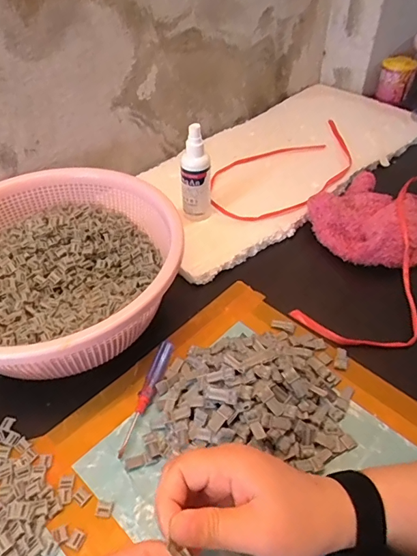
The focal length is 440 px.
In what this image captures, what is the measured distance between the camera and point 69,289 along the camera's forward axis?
49.3 centimetres

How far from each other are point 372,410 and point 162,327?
10.04 inches

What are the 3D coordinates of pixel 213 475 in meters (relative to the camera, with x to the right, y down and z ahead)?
(0.003, 0.124, 0.278)

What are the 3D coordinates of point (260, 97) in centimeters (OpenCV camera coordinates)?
(9.1, -31.9, 76.8)

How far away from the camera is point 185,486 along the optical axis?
10.91 inches

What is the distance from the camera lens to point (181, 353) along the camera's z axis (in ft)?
1.523

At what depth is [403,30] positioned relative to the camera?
0.682 metres

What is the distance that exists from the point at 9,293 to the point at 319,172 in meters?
0.444

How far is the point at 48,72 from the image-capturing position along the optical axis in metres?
0.501

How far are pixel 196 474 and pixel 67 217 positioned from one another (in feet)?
1.177

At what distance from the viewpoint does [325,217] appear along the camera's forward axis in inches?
22.09

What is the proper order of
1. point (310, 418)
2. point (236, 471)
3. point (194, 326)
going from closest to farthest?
1. point (236, 471)
2. point (310, 418)
3. point (194, 326)

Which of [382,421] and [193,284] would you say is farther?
[193,284]

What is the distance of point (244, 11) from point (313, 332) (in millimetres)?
486

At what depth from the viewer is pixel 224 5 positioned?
0.612 m

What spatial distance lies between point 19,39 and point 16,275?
0.256m

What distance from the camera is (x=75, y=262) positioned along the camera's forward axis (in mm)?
506

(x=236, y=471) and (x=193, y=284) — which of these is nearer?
(x=236, y=471)

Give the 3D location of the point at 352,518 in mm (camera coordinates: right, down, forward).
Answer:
(91, 152, 283)

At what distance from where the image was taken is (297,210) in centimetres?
58.4

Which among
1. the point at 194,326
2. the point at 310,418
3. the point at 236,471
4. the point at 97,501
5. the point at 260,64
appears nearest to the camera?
the point at 236,471

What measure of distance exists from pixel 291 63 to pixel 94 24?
0.392 m

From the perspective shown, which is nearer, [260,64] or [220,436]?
[220,436]
